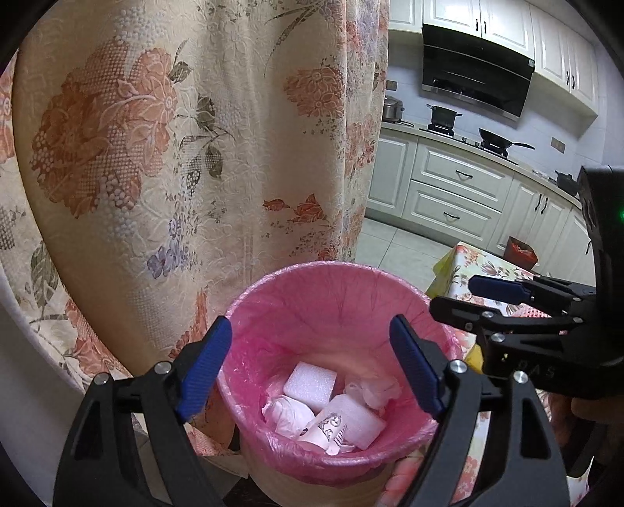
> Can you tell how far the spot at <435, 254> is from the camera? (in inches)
61.4 in
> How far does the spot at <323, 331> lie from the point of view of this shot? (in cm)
36.8 cm
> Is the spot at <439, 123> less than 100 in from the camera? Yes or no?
Yes
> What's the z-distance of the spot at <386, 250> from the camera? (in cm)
156.4 cm
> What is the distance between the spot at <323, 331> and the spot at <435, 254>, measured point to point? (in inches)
58.5 in
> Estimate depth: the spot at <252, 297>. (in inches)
10.2 in
